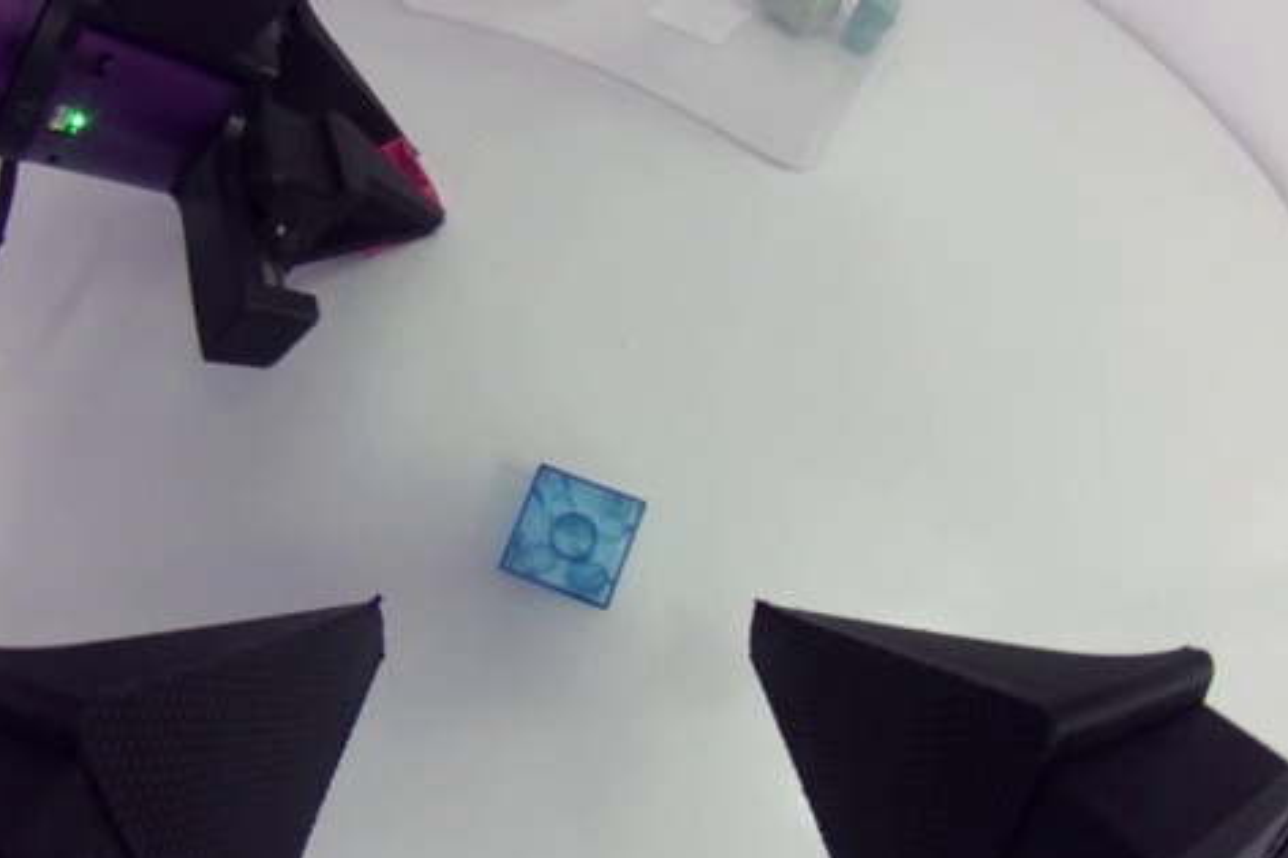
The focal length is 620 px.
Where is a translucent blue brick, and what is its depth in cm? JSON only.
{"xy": [578, 521], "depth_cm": 16.9}
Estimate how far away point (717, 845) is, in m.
0.164
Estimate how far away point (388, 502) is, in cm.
19.3
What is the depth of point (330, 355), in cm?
20.6
